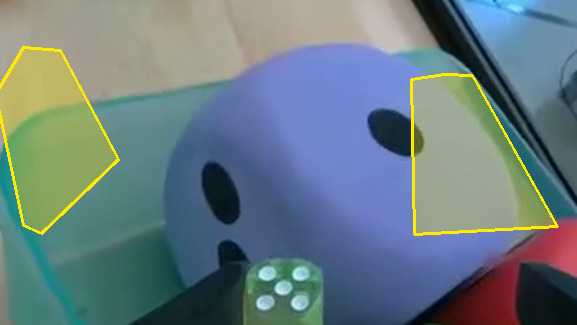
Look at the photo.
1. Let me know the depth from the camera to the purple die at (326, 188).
Looking through the camera, the purple die at (326, 188) is about 5.2 inches away.
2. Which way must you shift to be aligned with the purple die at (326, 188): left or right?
Horizontally, the purple die at (326, 188) is offset from the gripper to the left.
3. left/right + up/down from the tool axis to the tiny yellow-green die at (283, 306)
You point straight at the tiny yellow-green die at (283, 306) after moving 0.7 inches to the left and 0.1 inches down.
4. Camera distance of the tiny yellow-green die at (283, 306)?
The tiny yellow-green die at (283, 306) sits 4.1 inches from the camera.
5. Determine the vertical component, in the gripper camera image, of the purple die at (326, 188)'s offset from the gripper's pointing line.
The gripper's vertical error to the purple die at (326, 188), expressed in its own frame, is 0.4 inches up.
